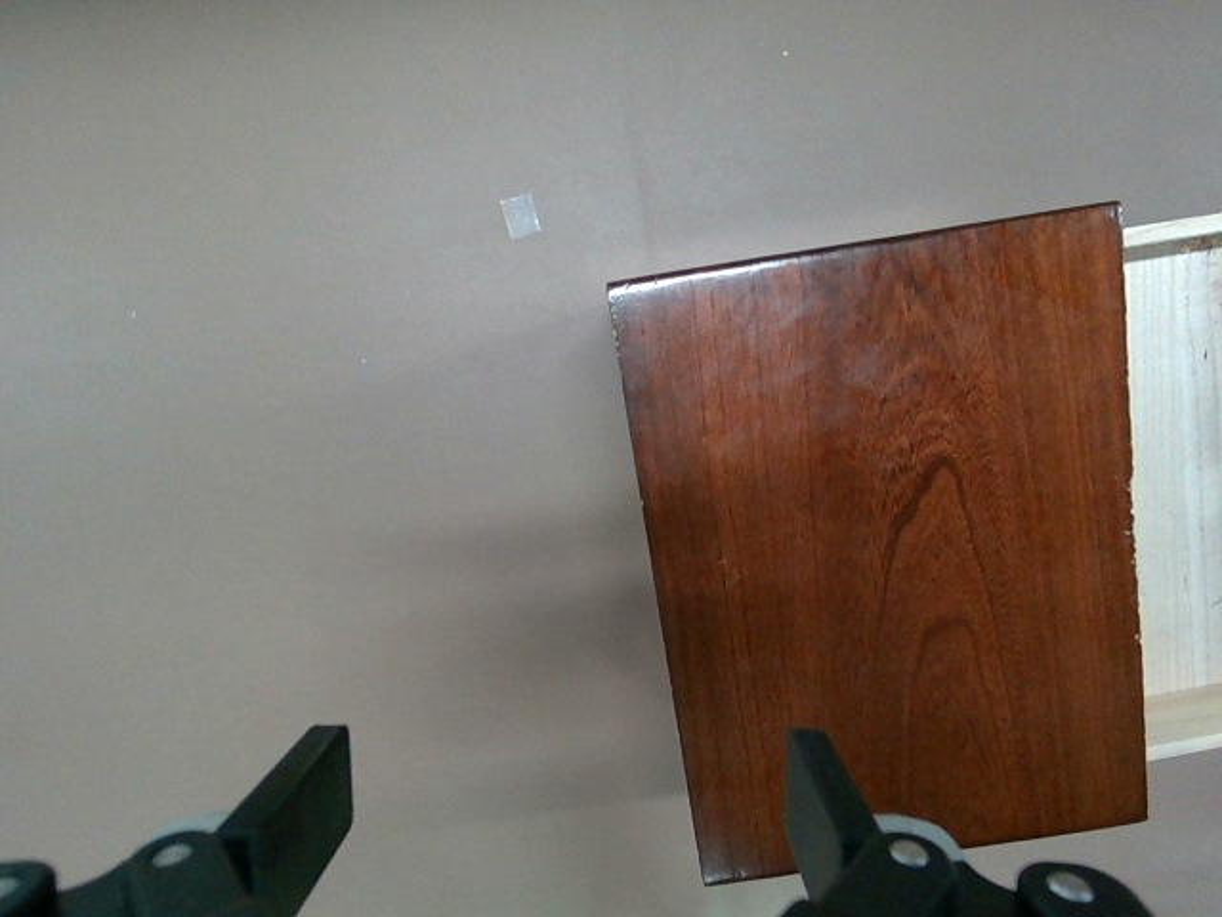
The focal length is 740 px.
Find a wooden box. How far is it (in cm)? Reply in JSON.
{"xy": [890, 533], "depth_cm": 38.6}
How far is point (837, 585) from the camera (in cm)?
39.1
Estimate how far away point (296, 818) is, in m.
0.13
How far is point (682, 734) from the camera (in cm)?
40.6
